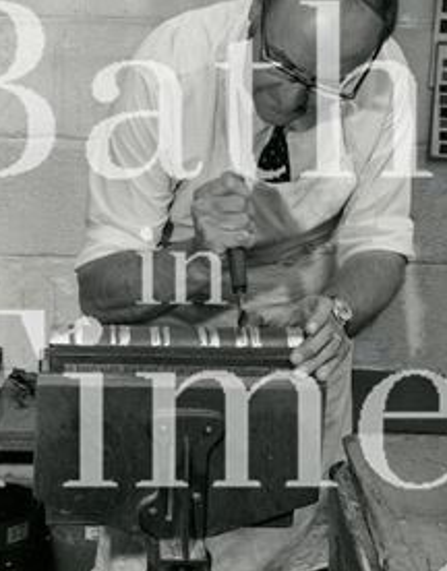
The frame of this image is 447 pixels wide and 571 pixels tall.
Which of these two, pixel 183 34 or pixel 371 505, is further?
pixel 183 34

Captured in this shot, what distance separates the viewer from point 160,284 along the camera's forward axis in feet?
8.27

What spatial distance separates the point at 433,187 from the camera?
11.4 feet

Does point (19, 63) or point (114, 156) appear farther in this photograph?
point (19, 63)

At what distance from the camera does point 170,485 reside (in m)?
1.89

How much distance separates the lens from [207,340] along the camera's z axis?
6.43 ft

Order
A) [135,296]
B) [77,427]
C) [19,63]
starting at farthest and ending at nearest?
[19,63]
[135,296]
[77,427]

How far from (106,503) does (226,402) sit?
208mm

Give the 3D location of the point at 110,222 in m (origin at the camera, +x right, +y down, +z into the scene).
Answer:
(-0.20, -0.11, 2.69)

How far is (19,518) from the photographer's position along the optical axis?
10.2ft

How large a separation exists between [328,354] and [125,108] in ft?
2.34

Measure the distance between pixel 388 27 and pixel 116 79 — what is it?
3.42 feet

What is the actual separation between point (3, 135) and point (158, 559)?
67.8 inches

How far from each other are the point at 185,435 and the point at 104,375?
0.41 ft

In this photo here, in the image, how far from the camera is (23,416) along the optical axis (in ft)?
10.3

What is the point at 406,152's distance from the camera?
2882 millimetres

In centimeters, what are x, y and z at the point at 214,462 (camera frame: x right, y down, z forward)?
(-1, 22, 191)

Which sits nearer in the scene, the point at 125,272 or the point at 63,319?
the point at 125,272

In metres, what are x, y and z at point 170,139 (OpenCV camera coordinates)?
(-0.09, -0.26, 2.71)

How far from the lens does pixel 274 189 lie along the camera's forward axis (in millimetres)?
2831

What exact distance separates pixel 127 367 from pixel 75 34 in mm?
1625

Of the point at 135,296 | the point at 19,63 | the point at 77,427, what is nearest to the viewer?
the point at 77,427

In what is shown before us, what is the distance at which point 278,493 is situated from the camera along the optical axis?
1988 millimetres
